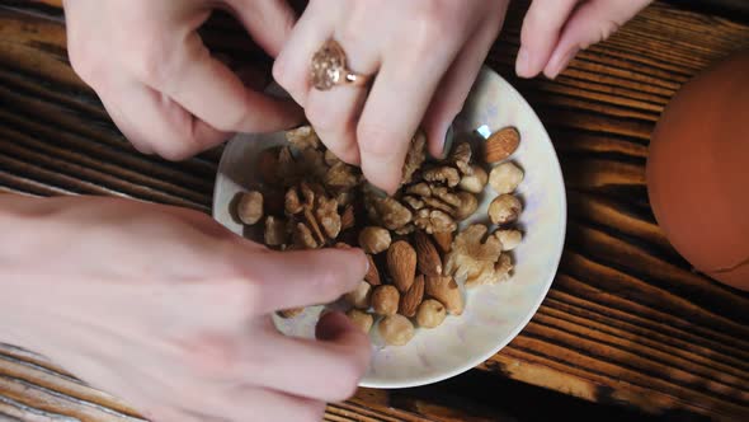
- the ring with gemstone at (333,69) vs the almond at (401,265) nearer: The ring with gemstone
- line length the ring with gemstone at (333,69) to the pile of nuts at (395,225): 10.0 cm
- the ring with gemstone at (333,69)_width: 1.8 cm
